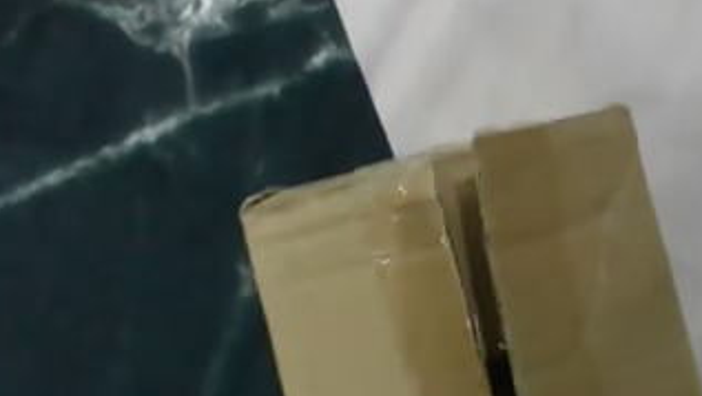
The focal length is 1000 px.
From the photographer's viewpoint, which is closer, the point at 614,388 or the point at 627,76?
the point at 614,388

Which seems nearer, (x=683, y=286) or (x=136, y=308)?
(x=683, y=286)

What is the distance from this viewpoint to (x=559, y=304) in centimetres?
24.2

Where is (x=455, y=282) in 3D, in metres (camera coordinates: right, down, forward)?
(0.027, 0.022, 0.258)

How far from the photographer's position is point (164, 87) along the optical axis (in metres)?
0.429

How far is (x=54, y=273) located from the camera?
43.5cm

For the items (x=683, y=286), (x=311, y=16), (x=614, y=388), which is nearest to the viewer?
(x=614, y=388)

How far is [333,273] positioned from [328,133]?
0.513 feet

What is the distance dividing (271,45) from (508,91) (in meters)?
0.100

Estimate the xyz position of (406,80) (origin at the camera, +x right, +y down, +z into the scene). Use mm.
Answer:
(23, -48, 413)

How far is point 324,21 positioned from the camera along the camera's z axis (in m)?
0.419

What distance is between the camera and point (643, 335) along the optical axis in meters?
0.249

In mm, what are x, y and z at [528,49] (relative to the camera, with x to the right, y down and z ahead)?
(72, -61, 405)

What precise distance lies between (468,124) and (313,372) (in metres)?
0.170

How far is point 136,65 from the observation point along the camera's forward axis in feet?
1.416

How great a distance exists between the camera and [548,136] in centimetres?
24.6

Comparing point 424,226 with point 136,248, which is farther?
point 136,248

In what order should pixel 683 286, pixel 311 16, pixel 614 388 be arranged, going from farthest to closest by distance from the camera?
1. pixel 311 16
2. pixel 683 286
3. pixel 614 388

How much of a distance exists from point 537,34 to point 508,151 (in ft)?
0.578

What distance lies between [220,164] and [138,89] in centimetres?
4.6

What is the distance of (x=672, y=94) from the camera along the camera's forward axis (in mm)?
394

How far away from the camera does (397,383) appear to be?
0.838ft

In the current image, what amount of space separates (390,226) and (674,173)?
0.582 feet
